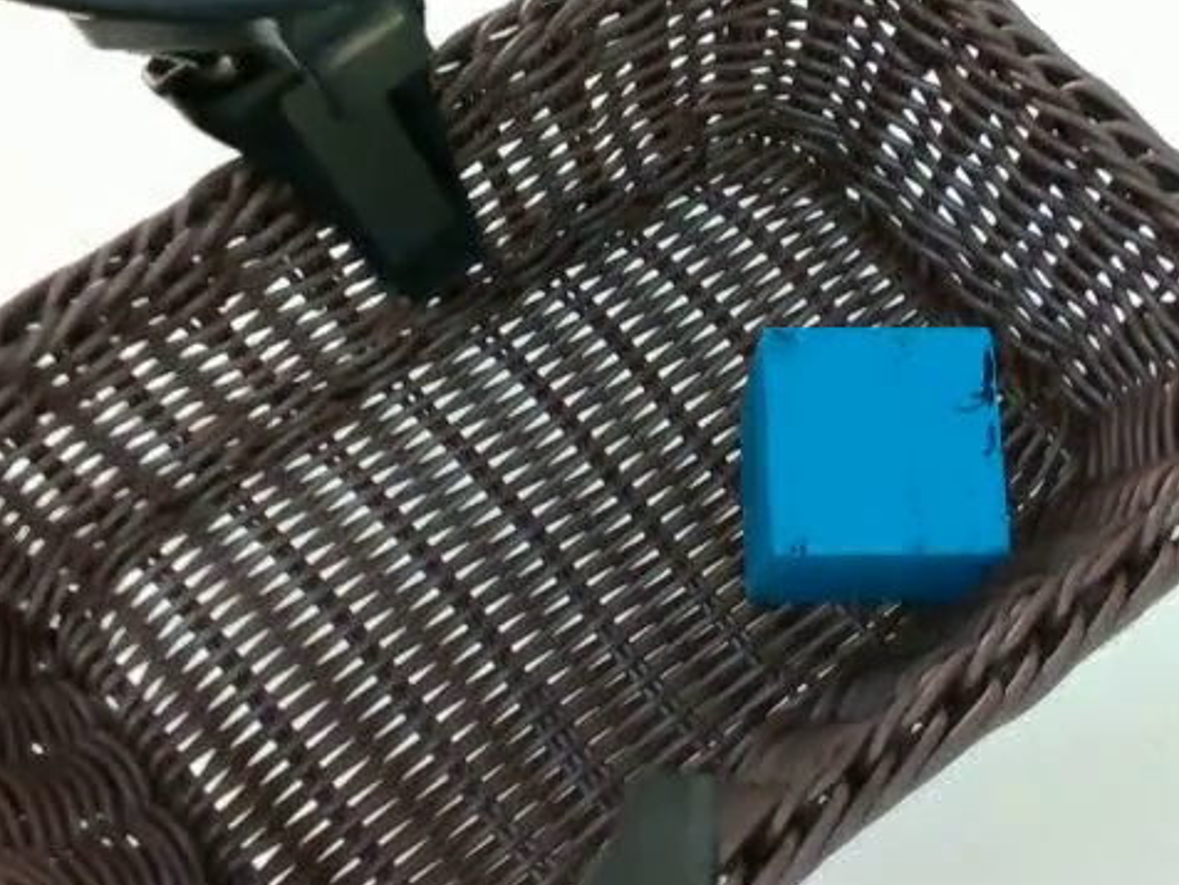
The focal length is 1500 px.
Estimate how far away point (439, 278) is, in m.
0.364
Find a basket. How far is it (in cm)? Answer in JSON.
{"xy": [303, 593], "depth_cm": 45.2}
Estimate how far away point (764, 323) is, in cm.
48.5
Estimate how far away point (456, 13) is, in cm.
61.3
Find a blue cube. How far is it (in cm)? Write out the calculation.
Pixel: (870, 425)
Edge pixels: (876, 328), (876, 601)
Apparent size = 601 − 328 = 273 px
Physical size ≈ 7.2 cm
Distance = focal length × physical size / apparent size = 1500 × 7.2 / 273 = 39.6 cm
